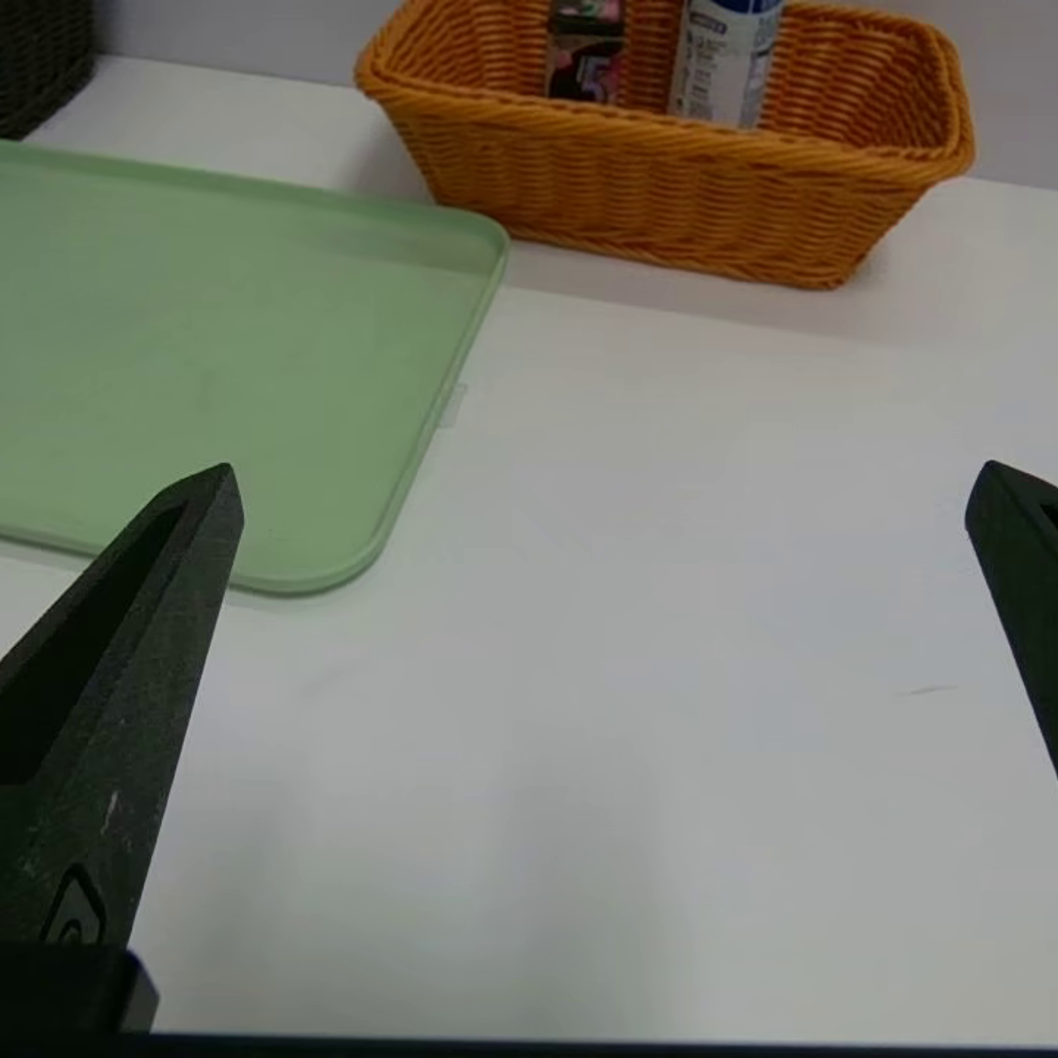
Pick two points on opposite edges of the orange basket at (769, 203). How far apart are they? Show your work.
Actual span ≈ 27.4 cm
Edges: (357, 84), (967, 167)
Apparent span = √((967 - 357)² + (167 - 84)²) = 616 px
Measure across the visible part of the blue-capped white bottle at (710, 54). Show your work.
Actual span ≈ 4.6 cm
Edges: (679, 49), (769, 65)
Apparent span = √((769 - 679)² + (65 - 49)²) = 91 px
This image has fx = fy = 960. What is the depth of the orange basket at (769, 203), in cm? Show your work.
Distance = focal length × actual span / apparent span = 960 × 27.4 / 616 = 42.7 cm
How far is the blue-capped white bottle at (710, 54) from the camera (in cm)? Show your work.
Distance = focal length × actual span / apparent span = 960 × 4.6 / 91 = 48.5 cm
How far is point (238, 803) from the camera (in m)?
0.290
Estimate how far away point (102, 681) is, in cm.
8.2
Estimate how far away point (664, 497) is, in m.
0.387
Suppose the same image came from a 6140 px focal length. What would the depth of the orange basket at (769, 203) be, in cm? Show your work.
Distance = focal length × actual span / apparent span = 6140 × 27.4 / 616 = 273.1 cm
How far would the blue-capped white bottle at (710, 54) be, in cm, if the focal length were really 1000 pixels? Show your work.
Distance = focal length × actual span / apparent span = 1000 × 4.6 / 91 = 50.5 cm
